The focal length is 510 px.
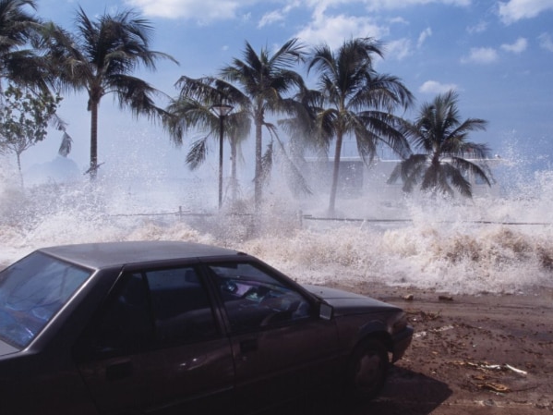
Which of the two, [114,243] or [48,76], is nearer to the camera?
[114,243]

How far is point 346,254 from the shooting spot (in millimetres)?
12242

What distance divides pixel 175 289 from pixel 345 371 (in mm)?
1583

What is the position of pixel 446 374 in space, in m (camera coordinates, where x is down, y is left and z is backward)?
(1.64, -1.66, -4.87)

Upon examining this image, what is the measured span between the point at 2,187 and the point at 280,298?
48.8ft

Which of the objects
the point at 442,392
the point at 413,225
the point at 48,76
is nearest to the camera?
the point at 442,392

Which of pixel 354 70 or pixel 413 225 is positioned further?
pixel 354 70

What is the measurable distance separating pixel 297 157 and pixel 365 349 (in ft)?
67.4

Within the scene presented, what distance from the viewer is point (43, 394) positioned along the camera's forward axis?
259 centimetres

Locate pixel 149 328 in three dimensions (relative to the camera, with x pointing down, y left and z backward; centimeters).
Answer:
(72, 75, -307)

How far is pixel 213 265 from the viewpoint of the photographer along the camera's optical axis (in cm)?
354

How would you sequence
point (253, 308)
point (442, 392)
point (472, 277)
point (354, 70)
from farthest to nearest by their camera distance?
1. point (354, 70)
2. point (472, 277)
3. point (442, 392)
4. point (253, 308)

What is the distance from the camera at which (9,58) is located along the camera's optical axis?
57.7ft

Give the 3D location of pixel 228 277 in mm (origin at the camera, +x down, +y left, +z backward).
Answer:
(492, 333, -3592)

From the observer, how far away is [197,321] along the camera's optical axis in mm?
3277

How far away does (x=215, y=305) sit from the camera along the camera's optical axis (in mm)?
3377

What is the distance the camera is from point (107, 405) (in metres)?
2.81

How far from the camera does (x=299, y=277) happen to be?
35.5 feet

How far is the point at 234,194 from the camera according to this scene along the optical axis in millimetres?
22528

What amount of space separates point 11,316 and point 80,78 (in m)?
19.1

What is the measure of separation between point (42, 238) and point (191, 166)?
939 cm

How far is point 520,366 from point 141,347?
13.3ft

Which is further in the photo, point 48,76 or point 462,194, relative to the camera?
point 462,194
